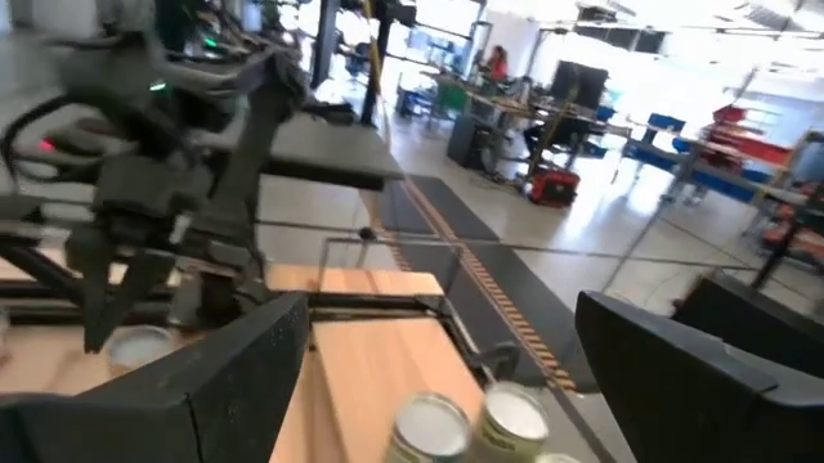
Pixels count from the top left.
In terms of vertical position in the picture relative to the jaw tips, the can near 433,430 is further down.
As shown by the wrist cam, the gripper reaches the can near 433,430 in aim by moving down.
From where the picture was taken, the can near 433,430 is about 36 centimetres away.
